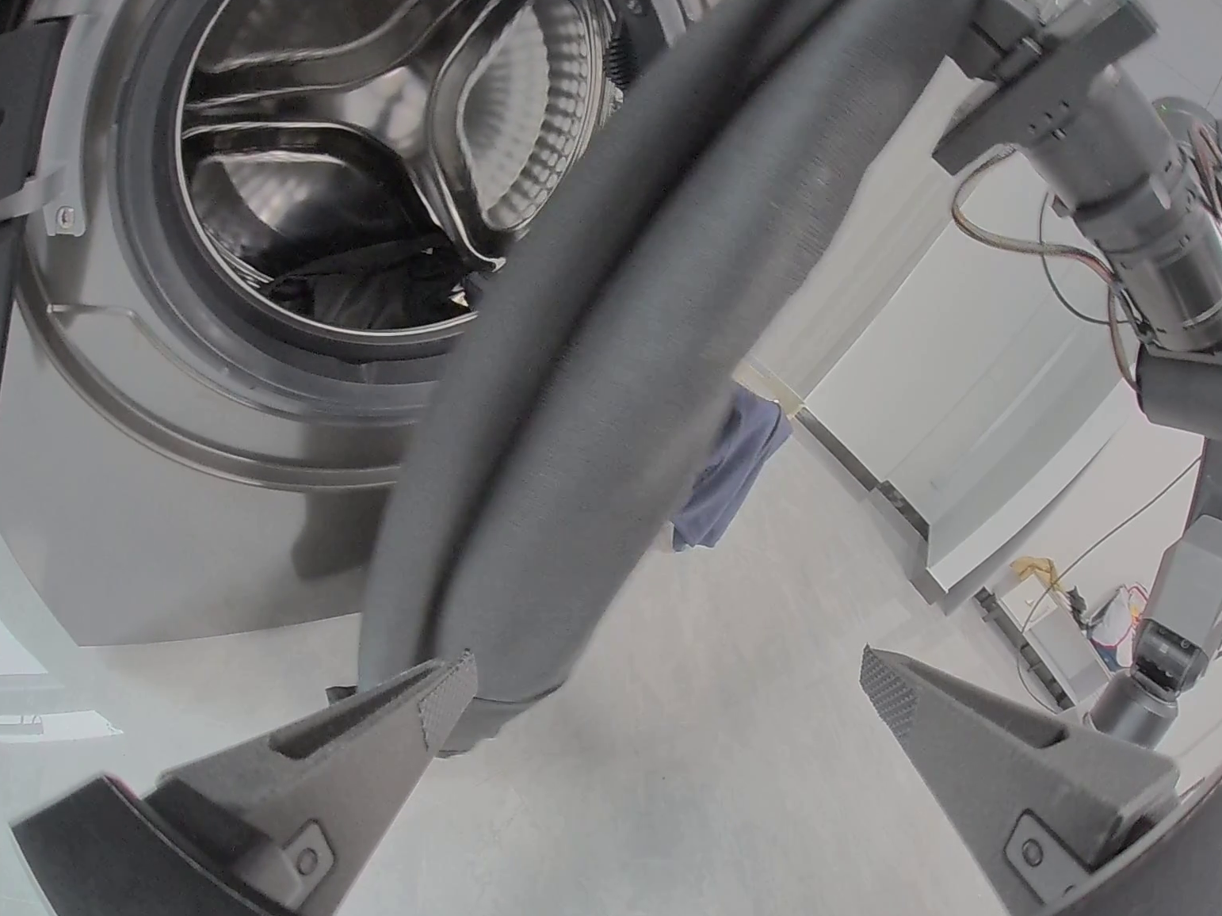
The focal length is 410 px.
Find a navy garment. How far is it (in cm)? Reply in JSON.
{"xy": [758, 428], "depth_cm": 66.2}
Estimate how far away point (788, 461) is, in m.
1.762
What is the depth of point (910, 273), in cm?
201.4
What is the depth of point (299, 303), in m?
0.321
